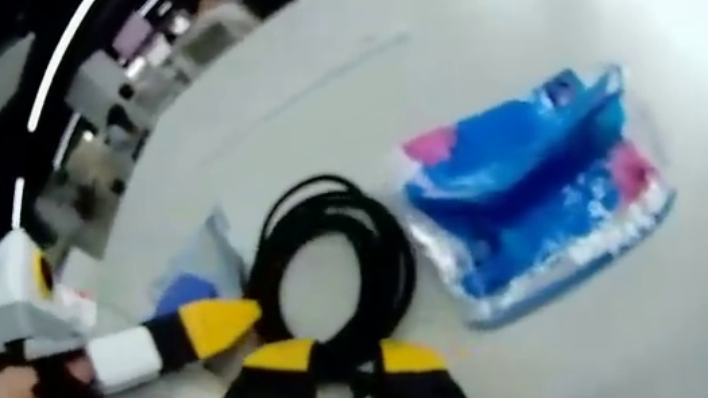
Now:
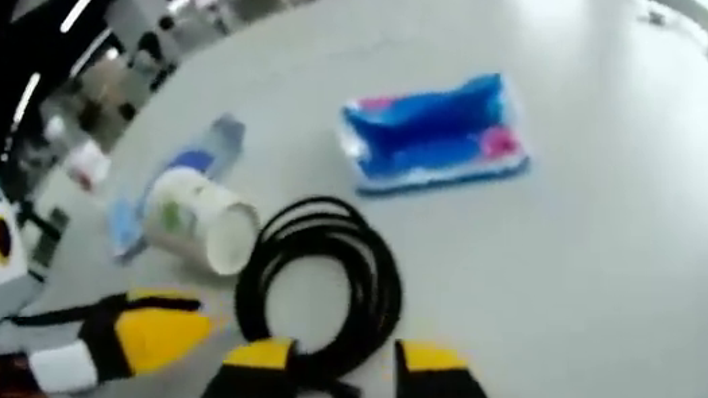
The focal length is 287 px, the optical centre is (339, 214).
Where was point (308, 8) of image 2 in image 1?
[262, 32]
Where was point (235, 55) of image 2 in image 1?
[201, 109]
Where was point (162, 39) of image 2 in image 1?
[128, 109]
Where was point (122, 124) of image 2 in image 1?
[118, 202]
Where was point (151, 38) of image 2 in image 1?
[118, 110]
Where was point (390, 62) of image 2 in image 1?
[406, 67]
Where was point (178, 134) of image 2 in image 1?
[163, 232]
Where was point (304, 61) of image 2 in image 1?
[284, 95]
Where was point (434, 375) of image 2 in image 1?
on the gripper
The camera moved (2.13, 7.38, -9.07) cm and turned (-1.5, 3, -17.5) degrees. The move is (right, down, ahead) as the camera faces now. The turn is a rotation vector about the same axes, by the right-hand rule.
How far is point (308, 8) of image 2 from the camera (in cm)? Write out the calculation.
In image 1: (262, 32)
Lens distortion: too large to triangulate
Estimated depth ≈ 68.3 cm
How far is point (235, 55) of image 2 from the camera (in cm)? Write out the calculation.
In image 1: (201, 109)
Lens distortion: too large to triangulate
Estimated depth ≈ 58.3 cm
